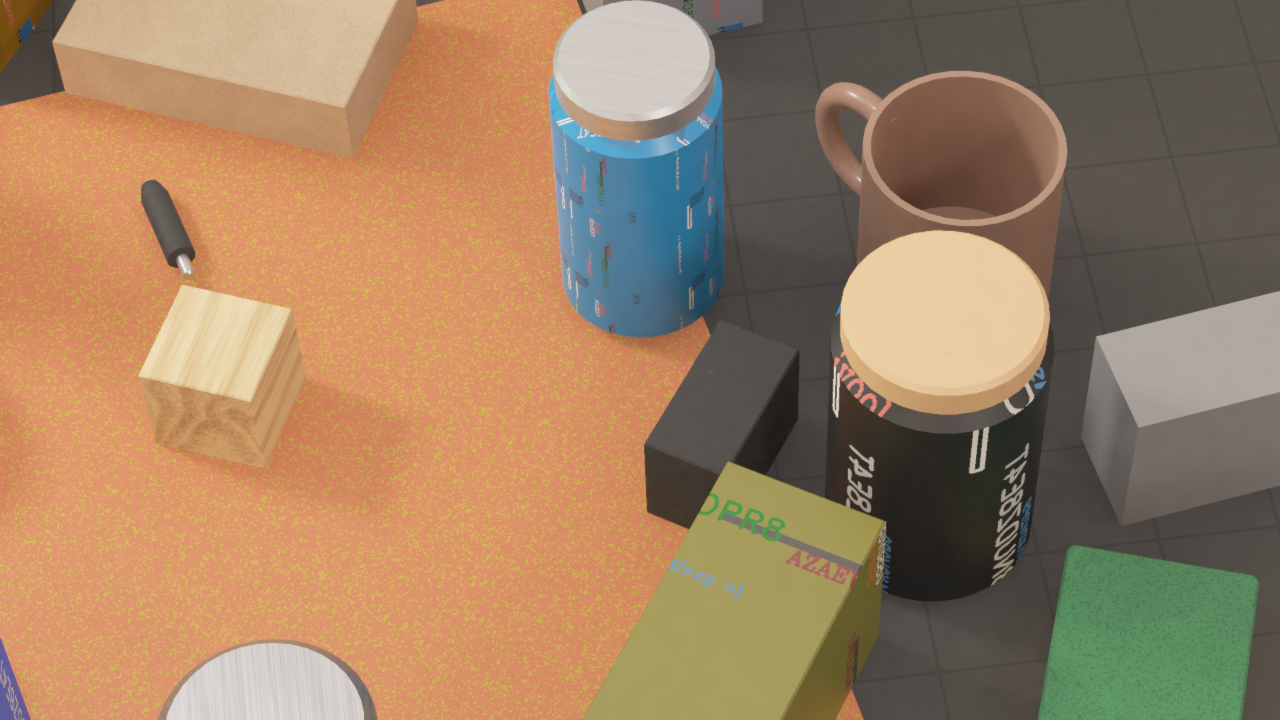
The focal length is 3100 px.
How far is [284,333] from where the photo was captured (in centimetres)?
120.0

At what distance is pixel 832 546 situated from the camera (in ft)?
3.583

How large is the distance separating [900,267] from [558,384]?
19.2 cm

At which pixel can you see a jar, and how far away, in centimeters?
[638,168], 115.6 centimeters

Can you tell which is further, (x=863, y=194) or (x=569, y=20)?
(x=569, y=20)

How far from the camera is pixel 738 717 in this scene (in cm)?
105.2

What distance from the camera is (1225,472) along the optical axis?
46.42 inches

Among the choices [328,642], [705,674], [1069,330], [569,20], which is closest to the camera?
[705,674]

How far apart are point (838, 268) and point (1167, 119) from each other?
161mm

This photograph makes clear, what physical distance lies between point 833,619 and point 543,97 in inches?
13.37

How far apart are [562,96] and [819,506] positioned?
0.600 feet

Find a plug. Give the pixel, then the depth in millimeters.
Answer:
(168, 228), 1272 millimeters

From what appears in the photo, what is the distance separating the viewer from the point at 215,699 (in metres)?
1.025

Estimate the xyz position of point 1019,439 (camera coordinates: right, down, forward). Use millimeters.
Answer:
(134, 28, 1097)

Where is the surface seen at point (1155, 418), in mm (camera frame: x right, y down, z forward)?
(189, 21, 1139)

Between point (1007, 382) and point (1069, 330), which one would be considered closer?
point (1007, 382)

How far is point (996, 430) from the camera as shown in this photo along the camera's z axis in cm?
108.1

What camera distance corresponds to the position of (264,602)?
1.177 metres

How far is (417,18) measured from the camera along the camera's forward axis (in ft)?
4.427
